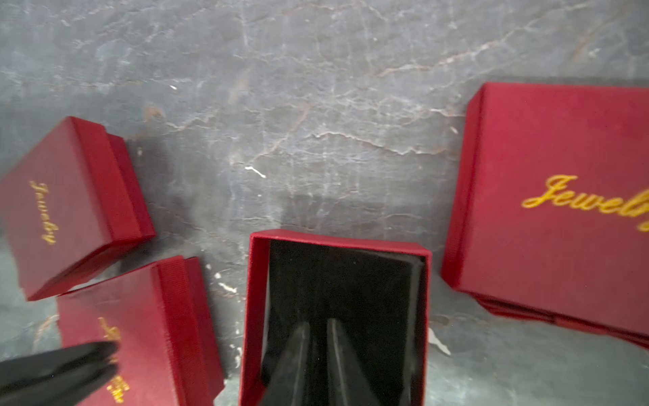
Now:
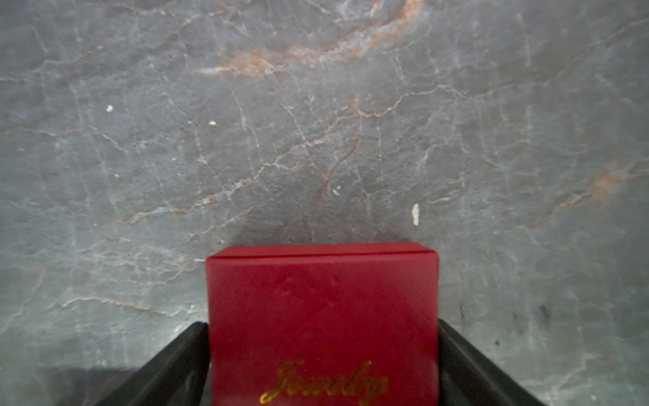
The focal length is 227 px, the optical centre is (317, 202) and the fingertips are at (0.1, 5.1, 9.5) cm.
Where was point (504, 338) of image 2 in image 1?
out of view
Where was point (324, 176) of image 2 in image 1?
[581, 39]
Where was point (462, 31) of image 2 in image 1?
out of view
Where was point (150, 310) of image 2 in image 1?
[384, 148]
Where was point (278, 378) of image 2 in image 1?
[546, 188]
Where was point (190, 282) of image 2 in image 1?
[423, 128]
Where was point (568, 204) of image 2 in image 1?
out of view
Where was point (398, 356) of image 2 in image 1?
out of view
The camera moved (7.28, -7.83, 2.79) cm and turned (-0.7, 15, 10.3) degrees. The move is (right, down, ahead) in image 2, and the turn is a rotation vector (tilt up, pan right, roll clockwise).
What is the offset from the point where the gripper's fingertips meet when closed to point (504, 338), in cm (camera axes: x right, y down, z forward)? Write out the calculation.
Same point in image 1: out of view, so can't triangulate
Estimated depth ≈ 10.1 cm
Right of the camera ≈ 8.4 cm
Down from the camera ≈ 5.7 cm
Offset = (right, down, depth) - fingertips = (8.4, 5.7, 10.1) - (0.1, 5.1, 9.5) = (8.3, 0.6, 0.6) cm
Between the fingers? no
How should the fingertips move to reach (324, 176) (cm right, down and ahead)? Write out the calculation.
Same point in image 1: (581, 39)
Lens distortion: small
With the camera's turn undone = (581, 39) rotated by (0.7, -15, -10.3) degrees = (449, 37)
Parallax in y = 37 - 176 = -139 px
Pixels from centre = 37 - 202 = -165 px
Depth = (focal length × move down - pixels from centre × move ahead) / parallax = (227 × (-7.83) - (-165) × 2.79) / (-139) = (-1777.41 - (-460.35)) / (-139) = -1317.06 / (-139) = 9.5 cm
Right of the camera = (x - centre x) × depth / focal length = (324 - 317) × 9.5 / 227 = 0.3 cm
Down from the camera = (y - centre y) × depth / focal length = (176 - 202) × 9.5 / 227 = -1.1 cm
Offset = (right, down, depth) - fingertips = (0.3, -1.1, 9.5) - (0.1, 5.1, 9.5) = (0.2, -6.2, 0.0) cm
Between the fingers? no
